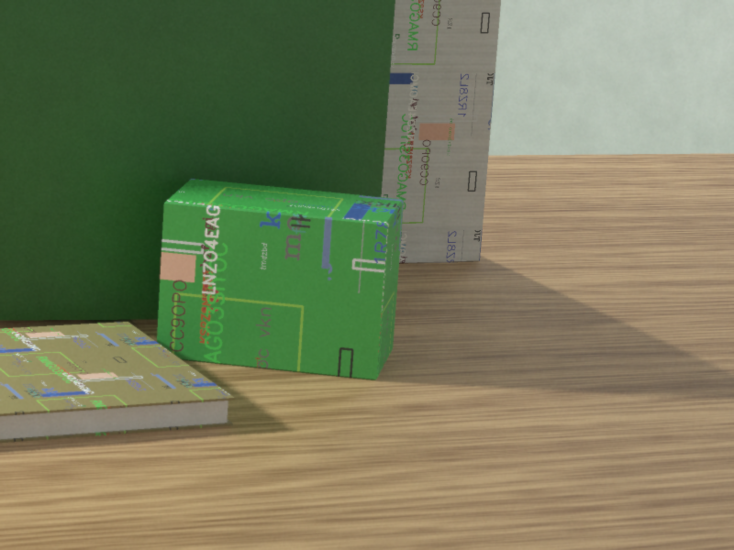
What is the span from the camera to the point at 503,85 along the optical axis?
4.72 metres

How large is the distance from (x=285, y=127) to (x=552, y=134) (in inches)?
138.65

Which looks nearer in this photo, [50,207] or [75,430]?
[75,430]

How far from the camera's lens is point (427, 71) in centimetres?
130.2

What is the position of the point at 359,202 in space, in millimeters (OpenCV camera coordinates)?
(-3, -32, 1131)

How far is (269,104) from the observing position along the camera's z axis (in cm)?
116.6

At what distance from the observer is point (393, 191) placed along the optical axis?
4.301 feet

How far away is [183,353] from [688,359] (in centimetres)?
23.3

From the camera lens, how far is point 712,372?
116.1cm

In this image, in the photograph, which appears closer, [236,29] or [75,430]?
[75,430]

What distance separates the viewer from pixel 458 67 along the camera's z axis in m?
1.31

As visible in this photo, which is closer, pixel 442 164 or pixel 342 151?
pixel 342 151

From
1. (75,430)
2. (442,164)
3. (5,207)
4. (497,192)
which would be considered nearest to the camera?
(75,430)

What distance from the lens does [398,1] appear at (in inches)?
50.66

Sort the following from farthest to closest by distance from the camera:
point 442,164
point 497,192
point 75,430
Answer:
point 497,192, point 442,164, point 75,430

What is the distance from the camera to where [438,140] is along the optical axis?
131.4cm

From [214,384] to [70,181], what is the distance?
0.495 feet

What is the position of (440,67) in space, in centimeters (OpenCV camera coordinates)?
(3.7, -10.4, 130.4)

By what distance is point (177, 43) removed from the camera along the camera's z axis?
1147mm

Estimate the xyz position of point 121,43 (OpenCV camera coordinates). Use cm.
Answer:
(-10.7, -10.1, 114.0)

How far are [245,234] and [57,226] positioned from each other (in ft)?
0.32

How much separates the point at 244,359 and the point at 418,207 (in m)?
0.23
